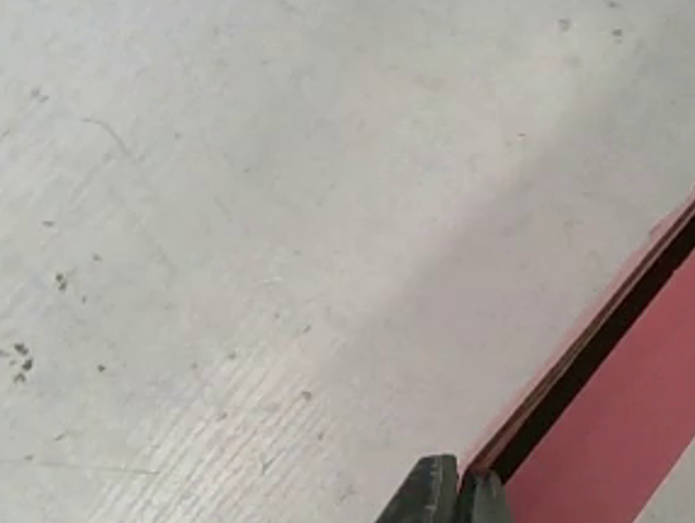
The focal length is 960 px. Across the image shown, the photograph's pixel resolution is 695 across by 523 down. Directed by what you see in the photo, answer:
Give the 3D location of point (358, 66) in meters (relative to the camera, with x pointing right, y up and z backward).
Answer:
(0.005, 0.060, -0.312)

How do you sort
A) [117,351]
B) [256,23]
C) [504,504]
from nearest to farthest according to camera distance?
[504,504]
[117,351]
[256,23]

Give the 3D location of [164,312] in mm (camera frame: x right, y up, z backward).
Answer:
(-53, -16, -292)

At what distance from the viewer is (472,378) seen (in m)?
0.287

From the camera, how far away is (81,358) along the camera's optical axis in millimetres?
289

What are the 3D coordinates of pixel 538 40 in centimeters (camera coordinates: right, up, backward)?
(6.2, 7.1, -31.4)

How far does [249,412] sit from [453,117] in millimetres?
111

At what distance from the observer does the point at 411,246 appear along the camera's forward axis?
0.297m

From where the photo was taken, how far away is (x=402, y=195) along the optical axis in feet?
0.988

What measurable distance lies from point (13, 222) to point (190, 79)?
0.222 ft

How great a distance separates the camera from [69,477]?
0.281 meters

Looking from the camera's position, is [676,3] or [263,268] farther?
[676,3]

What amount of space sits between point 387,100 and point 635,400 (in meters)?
0.161

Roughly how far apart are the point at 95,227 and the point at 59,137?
0.098ft

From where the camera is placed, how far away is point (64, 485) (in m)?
0.280

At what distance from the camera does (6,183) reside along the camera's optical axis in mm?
302

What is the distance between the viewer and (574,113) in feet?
1.010

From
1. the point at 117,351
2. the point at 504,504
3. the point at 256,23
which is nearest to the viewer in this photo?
the point at 504,504

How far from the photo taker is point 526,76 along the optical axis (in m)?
0.311

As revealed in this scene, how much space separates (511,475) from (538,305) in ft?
0.450

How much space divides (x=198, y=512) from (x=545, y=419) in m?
0.141

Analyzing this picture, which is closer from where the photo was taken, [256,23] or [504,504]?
[504,504]
